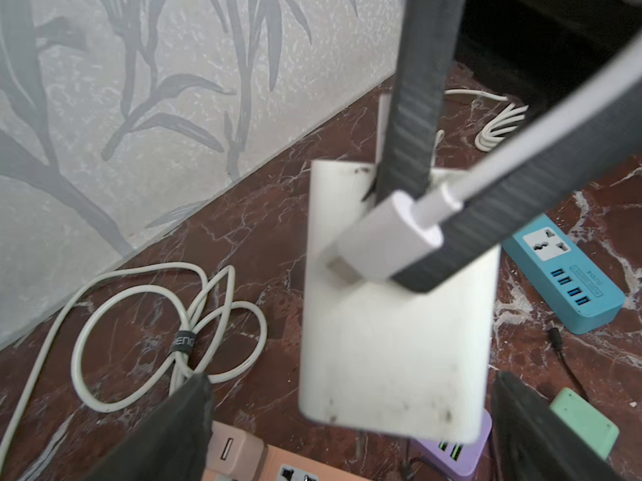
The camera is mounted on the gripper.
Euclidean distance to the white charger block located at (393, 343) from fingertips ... 3cm
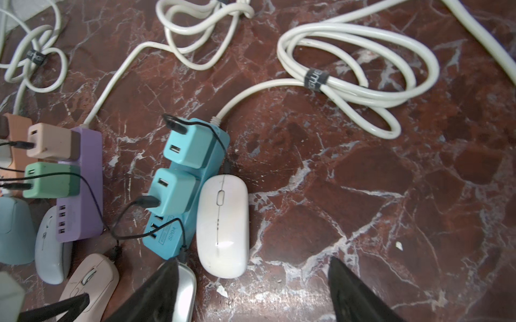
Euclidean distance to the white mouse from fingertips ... 10cm
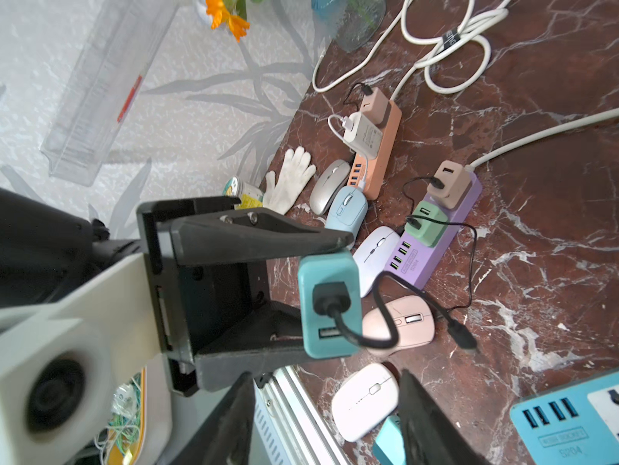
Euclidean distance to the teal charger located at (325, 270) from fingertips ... 4cm
